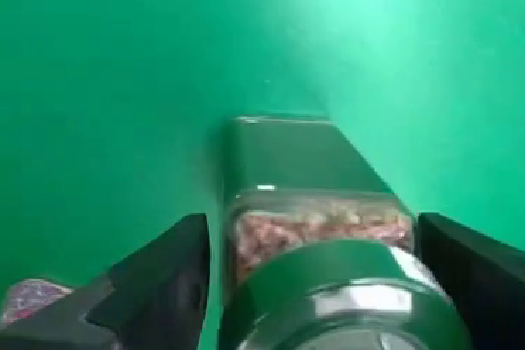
> How much must you move, and which ways, to put your fingers on the upright dark green jar at (315, 202) (mm)?
left 3; up 13; back 9
